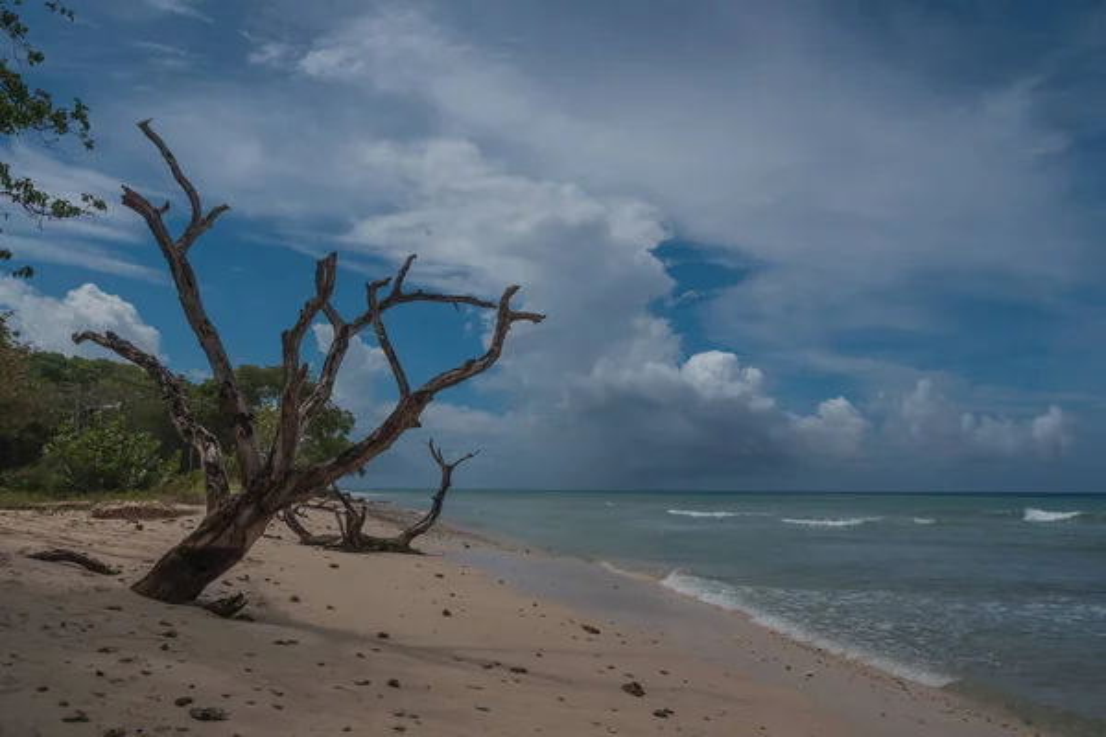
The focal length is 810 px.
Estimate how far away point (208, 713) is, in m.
4.71
